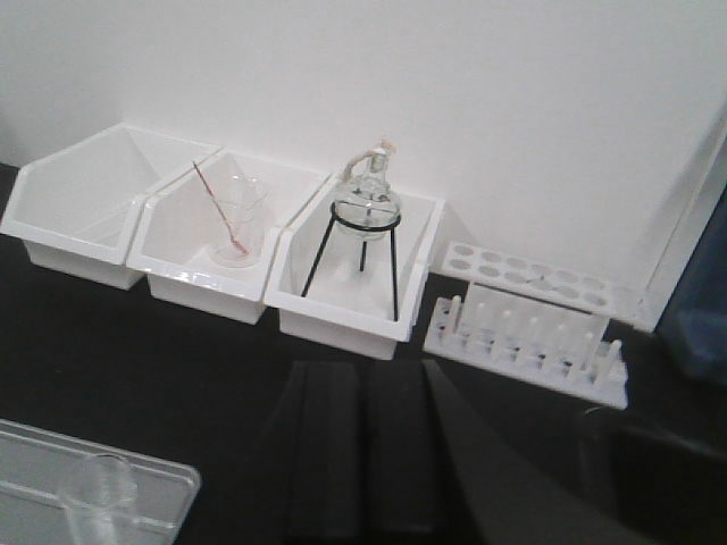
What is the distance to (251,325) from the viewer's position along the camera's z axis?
25.25 inches

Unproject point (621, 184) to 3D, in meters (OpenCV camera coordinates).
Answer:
(0.309, -0.083, 0.674)

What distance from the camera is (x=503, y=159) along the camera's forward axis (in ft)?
2.28

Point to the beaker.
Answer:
[100, 491]

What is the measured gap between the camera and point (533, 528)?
63mm

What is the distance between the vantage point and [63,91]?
0.81 m

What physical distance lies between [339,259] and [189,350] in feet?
0.78

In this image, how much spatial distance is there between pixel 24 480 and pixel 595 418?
1.733 ft

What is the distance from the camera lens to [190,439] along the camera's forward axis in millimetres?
498

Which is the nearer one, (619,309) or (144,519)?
(144,519)

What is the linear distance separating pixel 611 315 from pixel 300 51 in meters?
0.47

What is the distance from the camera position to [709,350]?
64.0cm

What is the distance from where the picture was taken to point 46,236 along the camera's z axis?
2.065ft

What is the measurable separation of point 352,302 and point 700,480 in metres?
0.41

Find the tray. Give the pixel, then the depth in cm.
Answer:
[160, 500], 44.0 cm

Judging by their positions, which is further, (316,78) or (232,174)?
(232,174)

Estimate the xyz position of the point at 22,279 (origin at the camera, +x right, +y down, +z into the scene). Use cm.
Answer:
(-39.8, 3.1, 66.3)

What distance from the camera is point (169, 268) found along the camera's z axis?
0.61m

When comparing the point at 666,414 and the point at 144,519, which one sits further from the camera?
the point at 666,414
